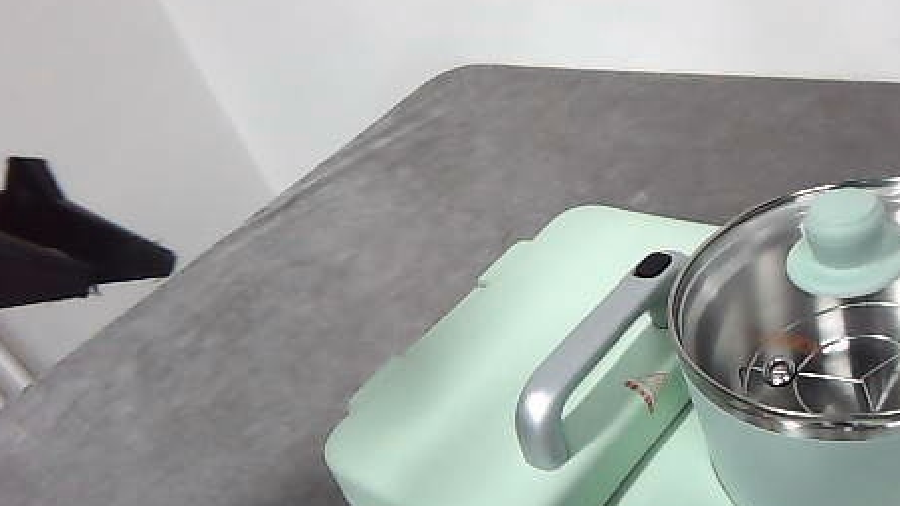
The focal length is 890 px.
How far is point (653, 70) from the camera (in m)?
0.926
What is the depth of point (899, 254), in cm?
36.0
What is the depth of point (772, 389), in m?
0.387
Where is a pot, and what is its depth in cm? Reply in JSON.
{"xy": [807, 292], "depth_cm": 40.1}
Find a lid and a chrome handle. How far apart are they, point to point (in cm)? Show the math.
Lid: at (865, 306), depth ≈ 37.9 cm
Chrome handle: at (641, 292), depth ≈ 45.6 cm
Offset across the image ≈ 8.7 cm
Depth offset = 45.6 - 37.9 = 7.7 cm
Distance = √(offset across the image² + depth offset²) = √(8.7² + 7.7²) = 11.6 cm
